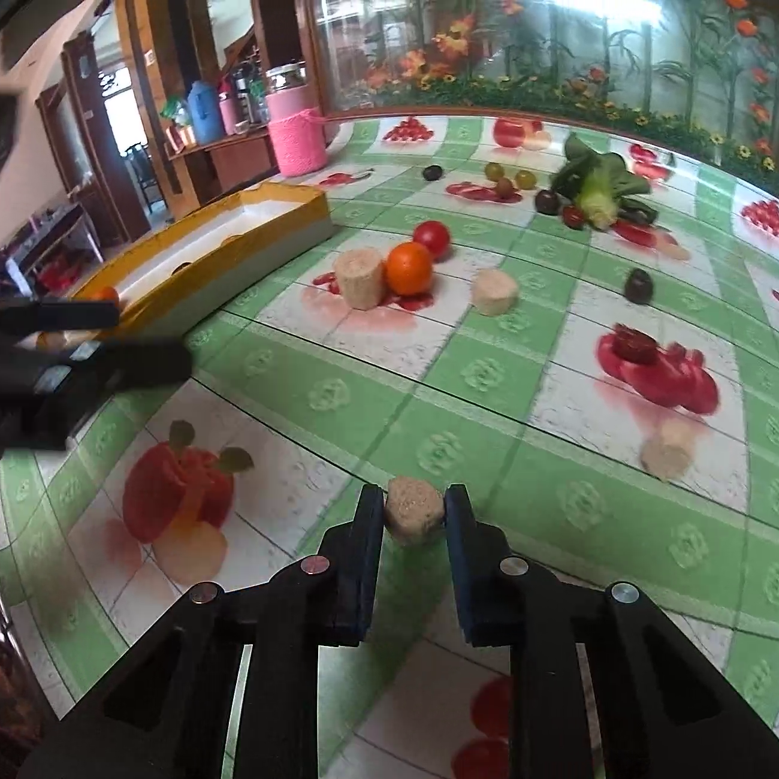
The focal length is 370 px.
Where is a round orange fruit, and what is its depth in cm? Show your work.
Pixel: (410, 260)
Opposite edges: (385, 268), (432, 268)
Span in the image = 432 − 385 = 47 px
Physical span ≈ 2.9 cm
Depth = focal length × physical span ÷ span in the image = 370 × 2.9 ÷ 47 = 22.8 cm
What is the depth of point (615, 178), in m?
0.28
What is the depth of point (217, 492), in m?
0.16
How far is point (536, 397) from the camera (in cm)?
17.7
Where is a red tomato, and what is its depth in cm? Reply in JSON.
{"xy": [430, 233], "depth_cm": 24.4}
